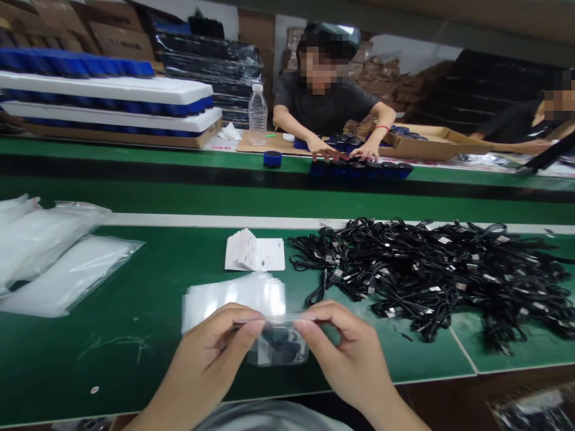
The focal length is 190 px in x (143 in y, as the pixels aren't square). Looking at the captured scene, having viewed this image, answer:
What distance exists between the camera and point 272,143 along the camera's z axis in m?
0.774

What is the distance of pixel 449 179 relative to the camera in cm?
72.9

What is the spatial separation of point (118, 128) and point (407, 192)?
111.7 cm

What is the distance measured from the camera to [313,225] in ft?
1.366

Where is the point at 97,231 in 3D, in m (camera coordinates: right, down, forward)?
(-0.352, 0.040, 0.365)

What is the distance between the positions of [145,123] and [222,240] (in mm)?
595

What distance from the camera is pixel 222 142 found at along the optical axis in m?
0.739

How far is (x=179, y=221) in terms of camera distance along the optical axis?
0.406 m

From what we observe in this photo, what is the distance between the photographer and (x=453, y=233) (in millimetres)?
341

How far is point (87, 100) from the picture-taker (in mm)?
579

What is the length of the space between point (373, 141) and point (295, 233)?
0.593 meters

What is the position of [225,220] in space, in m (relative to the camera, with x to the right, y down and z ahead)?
(-0.134, 0.015, 0.416)

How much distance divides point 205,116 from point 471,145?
3.457 ft

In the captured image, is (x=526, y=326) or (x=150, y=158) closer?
(x=526, y=326)

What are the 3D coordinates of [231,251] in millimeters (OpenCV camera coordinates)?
(-91, 79, 311)

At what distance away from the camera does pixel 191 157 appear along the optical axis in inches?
26.44

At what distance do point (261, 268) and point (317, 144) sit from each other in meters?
0.507

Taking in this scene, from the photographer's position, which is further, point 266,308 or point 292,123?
point 292,123

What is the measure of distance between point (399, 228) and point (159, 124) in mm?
791

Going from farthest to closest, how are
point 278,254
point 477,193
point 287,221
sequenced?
1. point 477,193
2. point 287,221
3. point 278,254

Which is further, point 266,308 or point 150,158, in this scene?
point 150,158

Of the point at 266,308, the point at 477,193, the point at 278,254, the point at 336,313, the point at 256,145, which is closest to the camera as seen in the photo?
the point at 336,313

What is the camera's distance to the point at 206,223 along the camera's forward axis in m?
0.404
